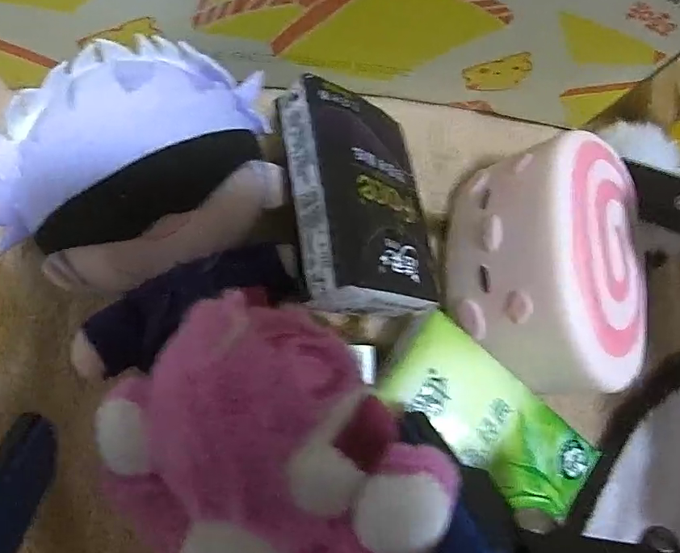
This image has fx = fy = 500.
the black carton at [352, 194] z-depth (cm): 12.9
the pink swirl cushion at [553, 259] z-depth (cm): 12.2
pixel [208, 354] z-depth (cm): 8.6
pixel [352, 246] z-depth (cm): 12.4
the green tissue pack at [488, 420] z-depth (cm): 12.7
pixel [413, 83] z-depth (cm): 16.8
